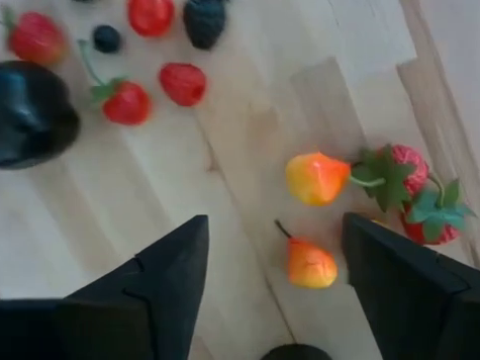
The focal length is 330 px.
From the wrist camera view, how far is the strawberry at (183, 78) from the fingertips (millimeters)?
109 mm.
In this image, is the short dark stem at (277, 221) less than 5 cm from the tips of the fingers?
No.
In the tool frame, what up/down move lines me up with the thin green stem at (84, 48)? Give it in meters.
Up 0.059 m.
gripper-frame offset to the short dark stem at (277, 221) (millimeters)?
Right 6 mm, then down 46 mm, then forward 94 mm.
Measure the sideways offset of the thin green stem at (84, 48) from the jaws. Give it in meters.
Left 0.108 m.
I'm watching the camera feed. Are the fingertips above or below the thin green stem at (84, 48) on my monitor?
Below.
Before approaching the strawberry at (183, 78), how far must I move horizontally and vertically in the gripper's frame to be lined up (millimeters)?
Left 48 mm, then up 43 mm.
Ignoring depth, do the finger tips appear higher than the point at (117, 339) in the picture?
Yes.
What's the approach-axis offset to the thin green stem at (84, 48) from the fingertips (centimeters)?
10.7 cm.
